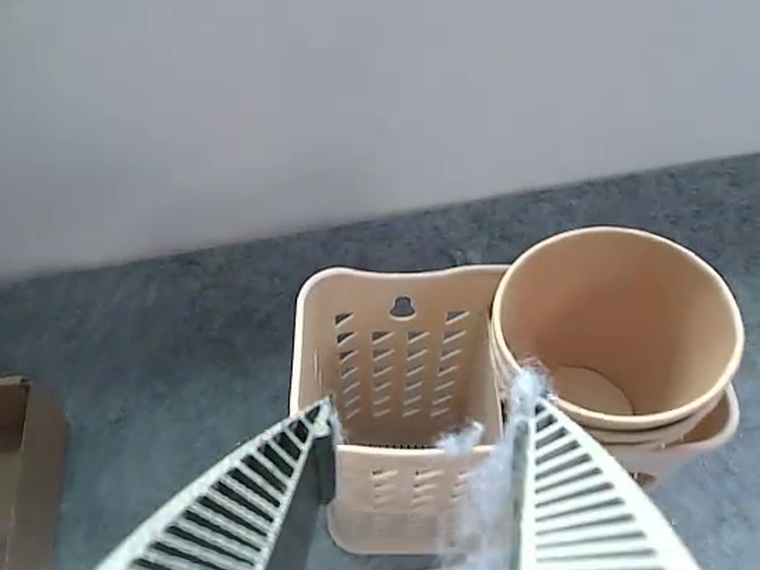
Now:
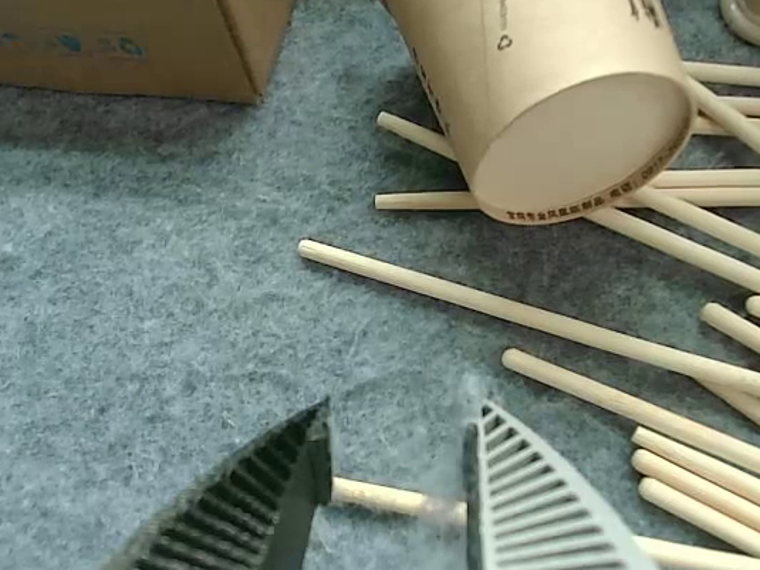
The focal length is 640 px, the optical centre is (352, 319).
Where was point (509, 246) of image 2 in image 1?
out of view
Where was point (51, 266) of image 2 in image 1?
out of view
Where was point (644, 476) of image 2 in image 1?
out of view
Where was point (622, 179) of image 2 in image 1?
out of view
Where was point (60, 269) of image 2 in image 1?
out of view
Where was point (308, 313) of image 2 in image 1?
out of view
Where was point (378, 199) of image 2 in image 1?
out of view
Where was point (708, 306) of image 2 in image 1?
out of view
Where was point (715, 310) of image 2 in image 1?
out of view
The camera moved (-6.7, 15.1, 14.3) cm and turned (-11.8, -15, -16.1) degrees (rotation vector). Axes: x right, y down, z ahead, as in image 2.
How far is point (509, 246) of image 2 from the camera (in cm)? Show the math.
In image 1: out of view, so can't triangulate
Depth ≈ 19.3 cm
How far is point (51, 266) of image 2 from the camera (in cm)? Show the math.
In image 1: out of view, so can't triangulate
Depth ≈ 21.3 cm
